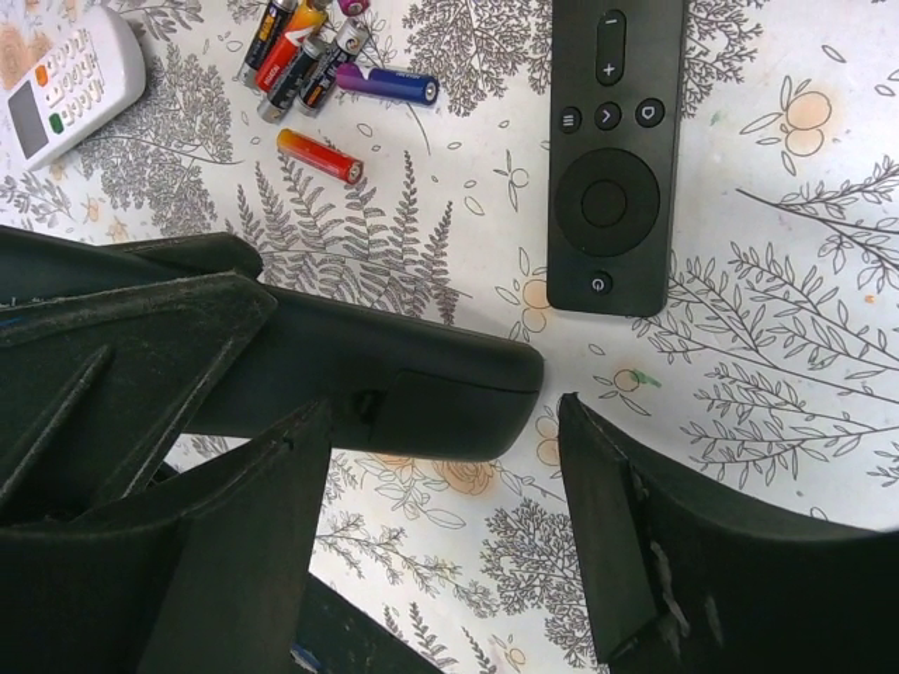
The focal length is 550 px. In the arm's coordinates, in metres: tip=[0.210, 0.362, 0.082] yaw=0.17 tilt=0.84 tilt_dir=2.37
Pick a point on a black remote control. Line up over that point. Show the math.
Black remote control: pixel (615, 49)
Going straight down, the gripper lands at: (504, 382)
Offset right in the image ≈ 0.024 m
Offset up in the image ≈ 0.099 m
Image right, in the arm's axes = (cos(yaw), sin(yaw)) = (cos(0.17), sin(0.17)) = (0.986, 0.169)
Image up, in the arm's axes = (-sin(yaw), cos(yaw)) = (-0.169, 0.986)
Move = offset right × image right + offset up × image up = 0.024 × (0.986, 0.169) + 0.099 × (-0.169, 0.986) = (0.007, 0.102) m
Target = tip + move = (0.210, 0.362) + (0.007, 0.102) = (0.217, 0.464) m
Length of the move = √(0.007² + 0.102²) = 0.102 m
Lined up already (within 0.02 m)? 0.102 ≥ 0.02, so no
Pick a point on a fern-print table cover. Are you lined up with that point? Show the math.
Fern-print table cover: pixel (760, 379)
Going straight down, the gripper lands at: (504, 382)
Offset right in the image ≈ 0.070 m
Offset up in the image ≈ 0.004 m
Image right, in the arm's axes = (cos(yaw), sin(yaw)) = (cos(0.17), sin(0.17)) = (0.986, 0.169)
Image up, in the arm's axes = (-sin(yaw), cos(yaw)) = (-0.169, 0.986)
Move = offset right × image right + offset up × image up = 0.070 × (0.986, 0.169) + 0.004 × (-0.169, 0.986) = (0.068, 0.016) m
Target = tip + move = (0.210, 0.362) + (0.068, 0.016) = (0.278, 0.378) m
Length of the move = √(0.068² + 0.016²) = 0.070 m
Lined up (within 0.02 m)? 0.070 ≥ 0.02, so no
